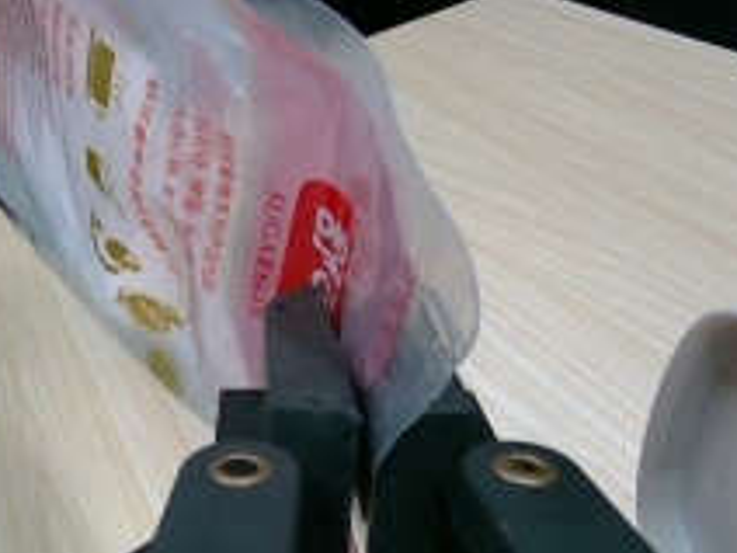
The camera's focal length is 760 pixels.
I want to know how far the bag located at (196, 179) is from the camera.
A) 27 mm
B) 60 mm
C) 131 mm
C
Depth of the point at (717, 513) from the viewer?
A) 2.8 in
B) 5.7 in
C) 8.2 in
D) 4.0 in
B
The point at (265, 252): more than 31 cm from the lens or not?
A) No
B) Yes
A
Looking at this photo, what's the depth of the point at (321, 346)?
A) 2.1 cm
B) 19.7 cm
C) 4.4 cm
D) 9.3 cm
D
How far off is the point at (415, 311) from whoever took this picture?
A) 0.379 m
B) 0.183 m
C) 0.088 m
C
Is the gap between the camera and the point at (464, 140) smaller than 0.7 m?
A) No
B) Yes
B
